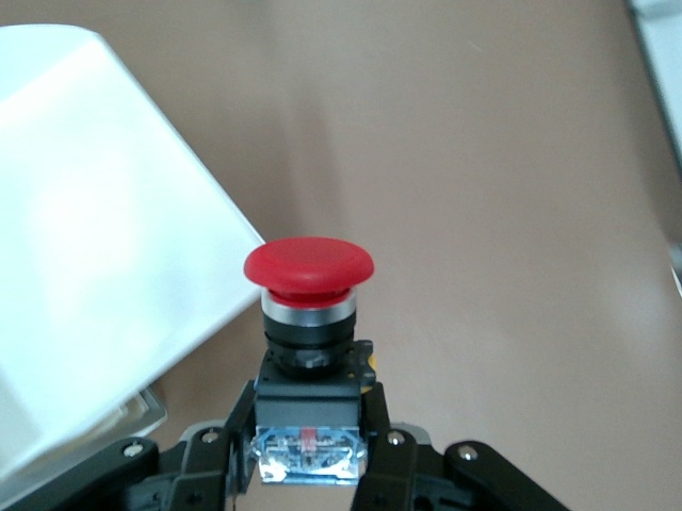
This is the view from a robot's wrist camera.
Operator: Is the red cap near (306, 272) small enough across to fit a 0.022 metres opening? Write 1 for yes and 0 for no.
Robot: 0
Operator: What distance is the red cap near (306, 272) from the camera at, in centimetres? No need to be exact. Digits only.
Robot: 12
